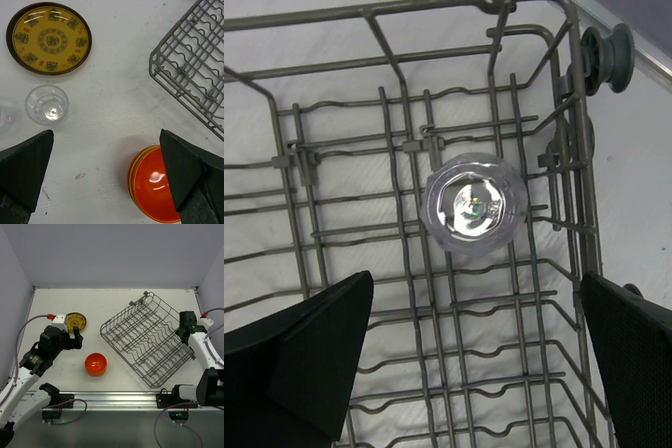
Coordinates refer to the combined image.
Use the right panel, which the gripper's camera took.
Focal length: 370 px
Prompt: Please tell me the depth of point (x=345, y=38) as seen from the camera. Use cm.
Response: Its depth is about 24.3 cm.

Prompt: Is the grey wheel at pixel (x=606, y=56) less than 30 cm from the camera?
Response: Yep

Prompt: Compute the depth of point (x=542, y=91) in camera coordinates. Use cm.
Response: Depth: 24.0 cm.

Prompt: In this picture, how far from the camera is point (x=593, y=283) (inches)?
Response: Somewhere near 5.1 in.

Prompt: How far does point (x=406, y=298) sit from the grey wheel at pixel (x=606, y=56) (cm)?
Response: Just about 18.6 cm.

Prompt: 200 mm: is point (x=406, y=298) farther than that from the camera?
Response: Yep

